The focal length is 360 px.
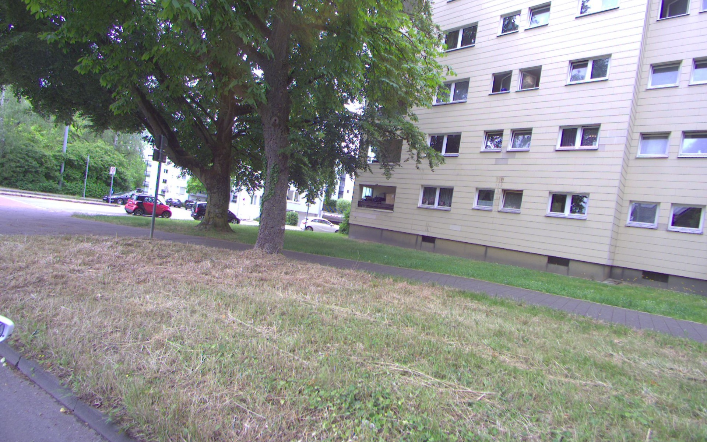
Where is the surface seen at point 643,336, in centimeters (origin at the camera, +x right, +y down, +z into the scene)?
(454, 161, 572)

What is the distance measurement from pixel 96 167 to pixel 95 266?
40.8 m

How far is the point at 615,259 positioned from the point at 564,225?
248 centimetres

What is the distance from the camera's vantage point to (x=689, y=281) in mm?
13168

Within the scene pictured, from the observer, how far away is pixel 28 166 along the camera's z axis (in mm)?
33450

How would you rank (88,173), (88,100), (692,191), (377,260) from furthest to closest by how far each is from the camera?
1. (88,173)
2. (88,100)
3. (692,191)
4. (377,260)

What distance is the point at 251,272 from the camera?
655cm

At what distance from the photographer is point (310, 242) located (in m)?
16.3

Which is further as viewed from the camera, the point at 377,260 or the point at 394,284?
the point at 377,260

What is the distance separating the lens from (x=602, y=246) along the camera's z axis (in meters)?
13.8

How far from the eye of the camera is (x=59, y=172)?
35862mm

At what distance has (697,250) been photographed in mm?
13095

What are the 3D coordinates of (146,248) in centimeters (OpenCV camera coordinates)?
(-472, 38, 820)

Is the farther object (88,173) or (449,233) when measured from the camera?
(88,173)

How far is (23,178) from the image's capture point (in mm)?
33308

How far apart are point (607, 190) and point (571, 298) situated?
277 inches

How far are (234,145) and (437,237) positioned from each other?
1162 centimetres

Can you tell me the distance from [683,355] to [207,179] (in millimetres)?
15336

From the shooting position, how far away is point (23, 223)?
39.9 feet

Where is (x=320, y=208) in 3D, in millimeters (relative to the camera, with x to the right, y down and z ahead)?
(-4663, -2857, 48419)

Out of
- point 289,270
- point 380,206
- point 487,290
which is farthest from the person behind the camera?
point 380,206

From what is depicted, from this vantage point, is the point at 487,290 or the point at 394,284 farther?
the point at 487,290

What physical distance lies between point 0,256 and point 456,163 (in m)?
16.7
